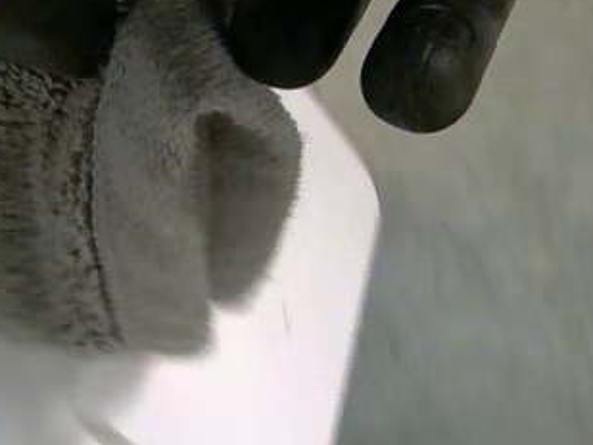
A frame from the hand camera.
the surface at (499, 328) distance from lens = 27 inches
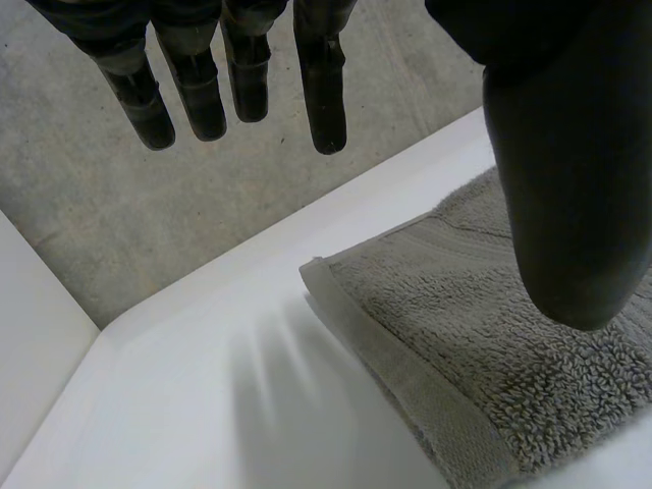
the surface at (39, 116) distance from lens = 19 inches
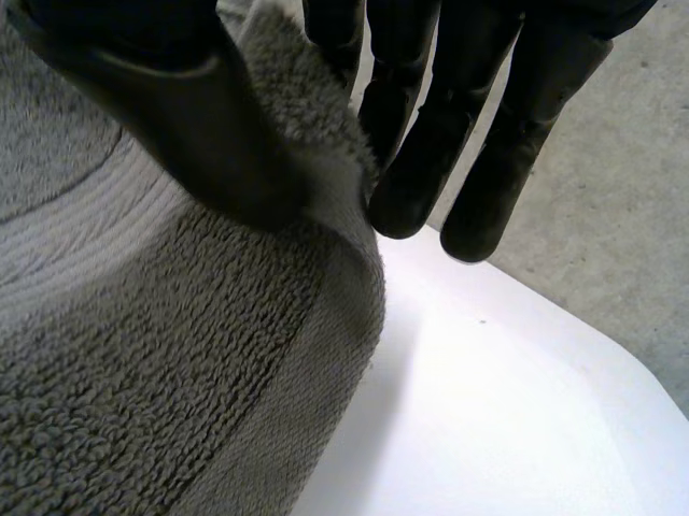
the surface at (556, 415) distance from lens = 10 inches
